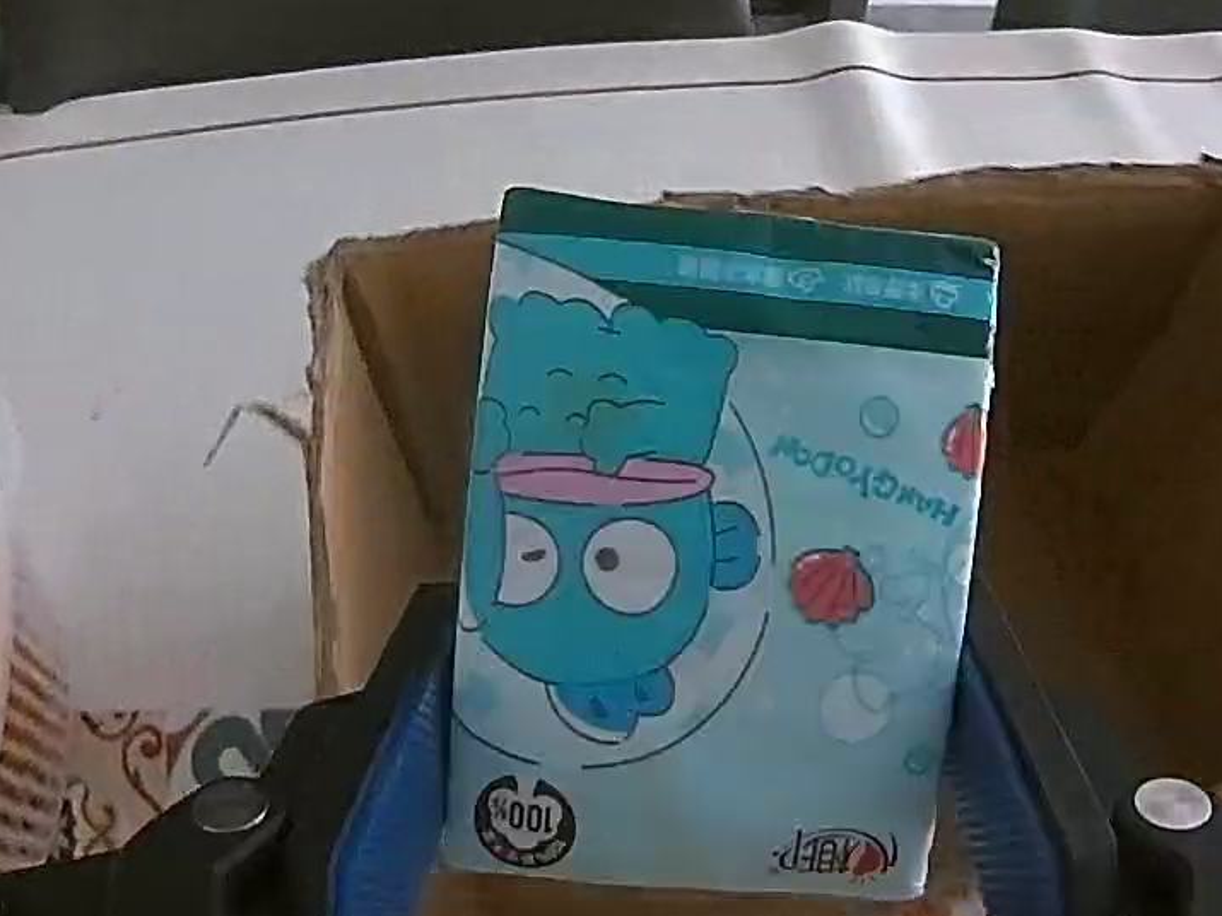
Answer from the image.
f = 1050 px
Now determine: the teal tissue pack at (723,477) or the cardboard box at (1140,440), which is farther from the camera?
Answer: The cardboard box.
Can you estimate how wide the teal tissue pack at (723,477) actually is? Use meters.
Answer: 0.050 m.
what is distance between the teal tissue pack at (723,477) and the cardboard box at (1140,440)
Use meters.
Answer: 0.260 m.
